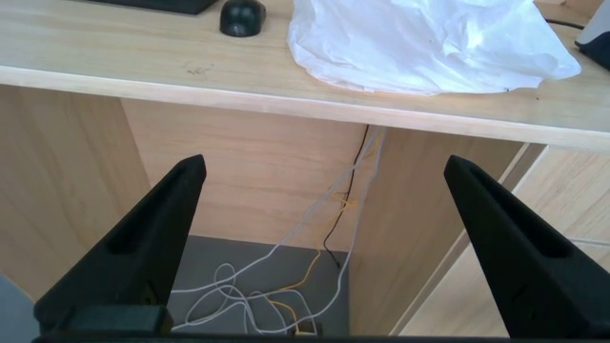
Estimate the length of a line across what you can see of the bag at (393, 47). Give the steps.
Physical size ≈ 23.4 cm
Edge pixels: (290, 47), (565, 47)
Size in the image = 565 - 290 = 275 px
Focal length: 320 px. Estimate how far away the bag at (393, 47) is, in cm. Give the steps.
Distance = focal length · physical size / size in the image = 320 · 23.4 / 275 = 27.2 cm
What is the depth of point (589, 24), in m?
0.43
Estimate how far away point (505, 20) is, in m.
0.21
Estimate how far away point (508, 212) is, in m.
0.10
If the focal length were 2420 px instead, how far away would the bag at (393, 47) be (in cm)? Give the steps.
Distance = focal length · physical size / size in the image = 2420 · 23.4 / 275 = 205.9 cm
